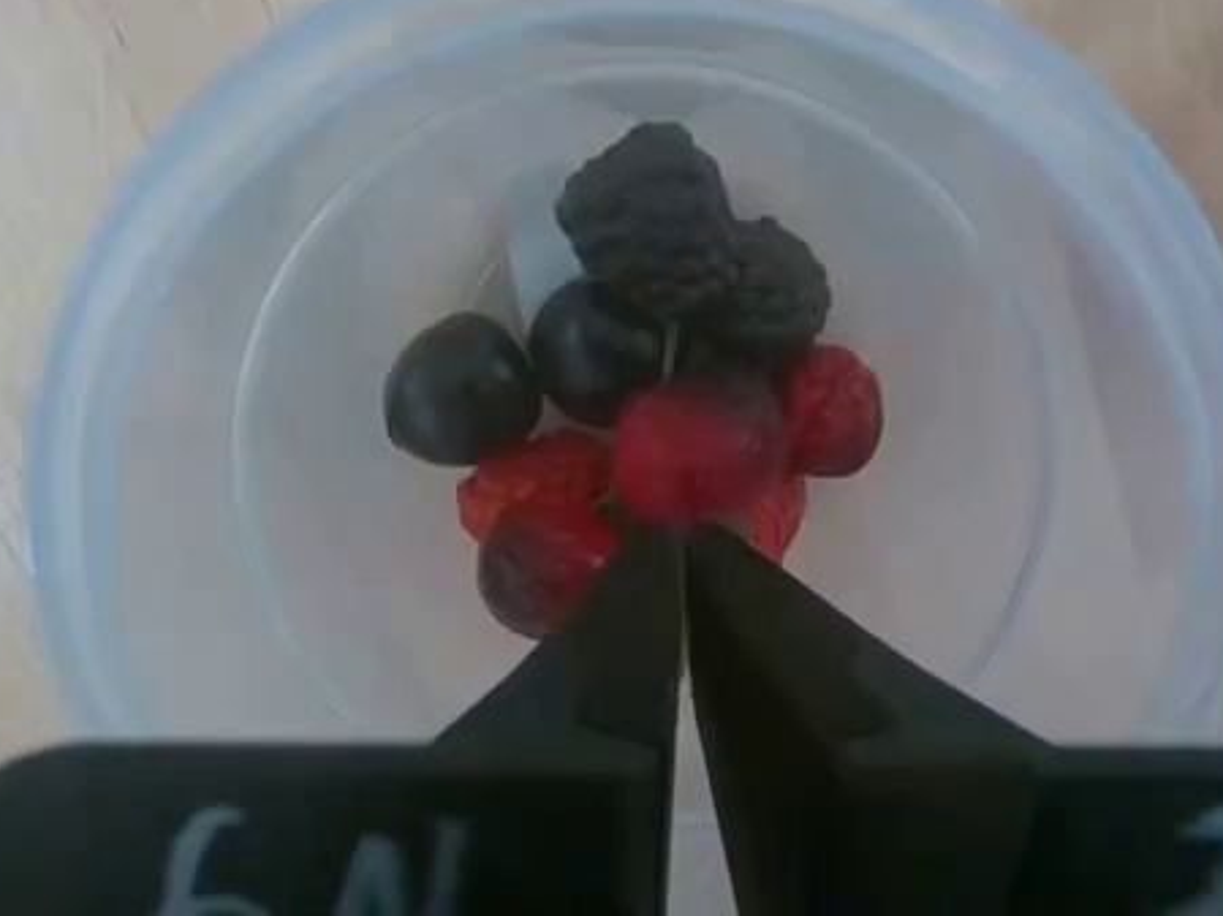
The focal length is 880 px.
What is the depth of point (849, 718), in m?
0.061
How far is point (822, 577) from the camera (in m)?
0.168
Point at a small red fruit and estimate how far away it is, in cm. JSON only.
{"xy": [550, 471], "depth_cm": 13.4}
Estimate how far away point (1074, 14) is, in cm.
14.1
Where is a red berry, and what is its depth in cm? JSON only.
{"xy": [835, 422], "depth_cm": 13.5}
